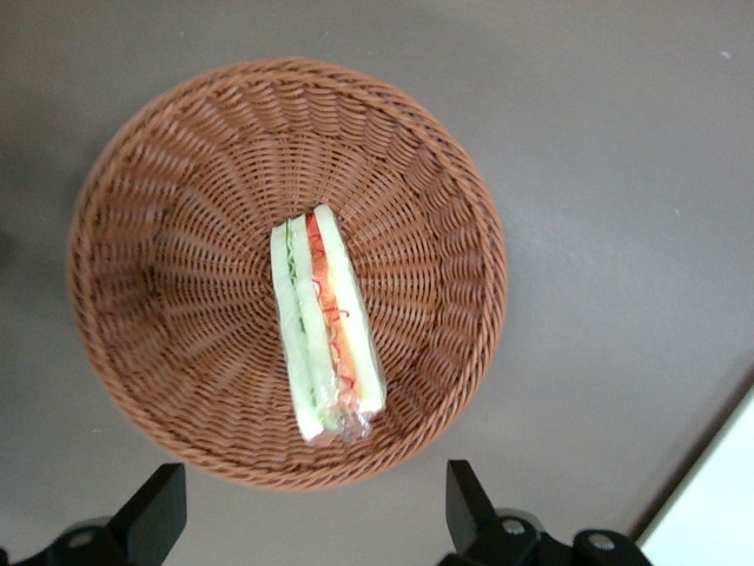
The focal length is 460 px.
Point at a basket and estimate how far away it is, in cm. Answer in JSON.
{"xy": [255, 142], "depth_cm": 32.5}
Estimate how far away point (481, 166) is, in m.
0.351
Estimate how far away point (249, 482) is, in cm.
32.9
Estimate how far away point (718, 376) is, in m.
0.390
